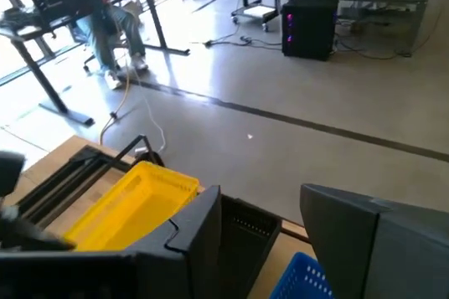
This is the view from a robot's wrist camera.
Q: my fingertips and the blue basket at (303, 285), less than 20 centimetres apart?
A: No
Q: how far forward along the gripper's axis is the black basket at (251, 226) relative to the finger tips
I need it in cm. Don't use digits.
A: Twenty-eight centimetres
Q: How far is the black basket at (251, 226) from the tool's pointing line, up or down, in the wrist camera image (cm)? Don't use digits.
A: Down by twenty-two centimetres
